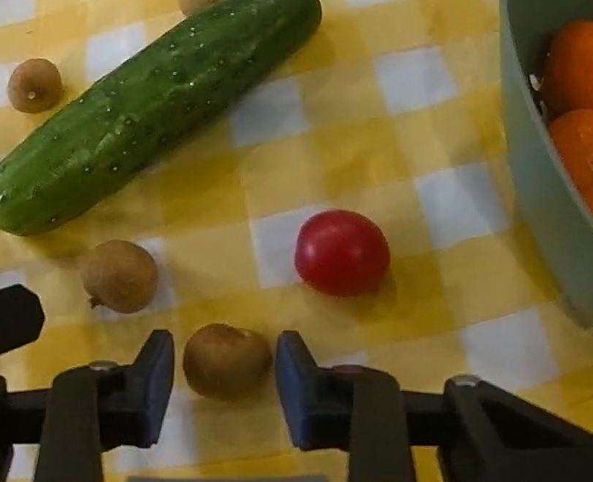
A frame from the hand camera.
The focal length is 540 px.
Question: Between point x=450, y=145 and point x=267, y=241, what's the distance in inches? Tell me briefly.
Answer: Somewhere around 3.0 inches.

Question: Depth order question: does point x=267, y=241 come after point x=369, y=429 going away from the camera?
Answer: Yes

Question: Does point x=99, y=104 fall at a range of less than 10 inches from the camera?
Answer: Yes

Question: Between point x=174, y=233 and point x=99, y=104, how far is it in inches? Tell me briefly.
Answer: I get 2.1 inches.

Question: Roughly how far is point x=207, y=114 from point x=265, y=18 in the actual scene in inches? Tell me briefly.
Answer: It's about 1.7 inches.

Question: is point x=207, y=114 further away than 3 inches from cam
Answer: Yes

